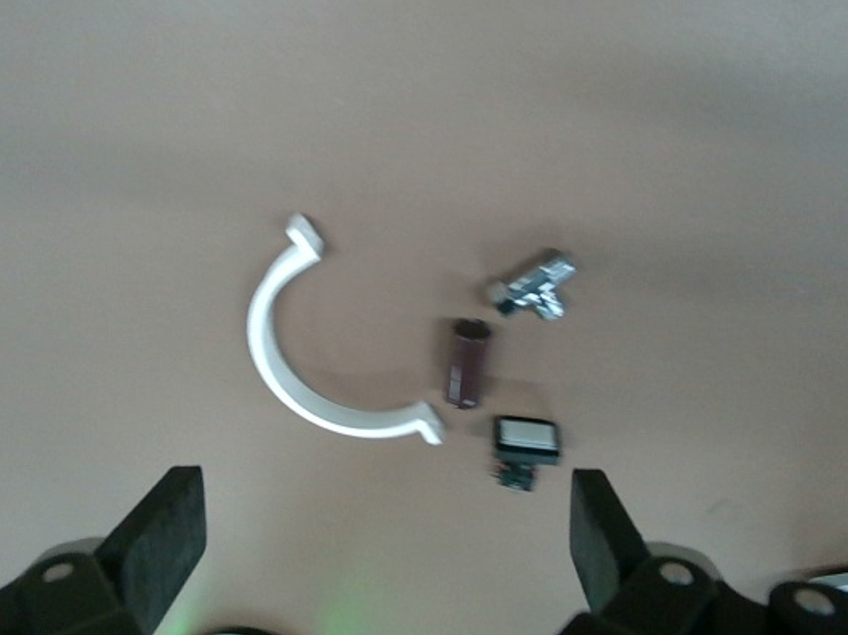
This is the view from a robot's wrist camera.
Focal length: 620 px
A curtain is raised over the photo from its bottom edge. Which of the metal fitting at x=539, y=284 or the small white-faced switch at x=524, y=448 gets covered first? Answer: the small white-faced switch
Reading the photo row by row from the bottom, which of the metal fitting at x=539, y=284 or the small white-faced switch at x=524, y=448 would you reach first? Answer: the small white-faced switch
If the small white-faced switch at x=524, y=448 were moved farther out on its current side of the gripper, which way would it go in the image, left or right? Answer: right
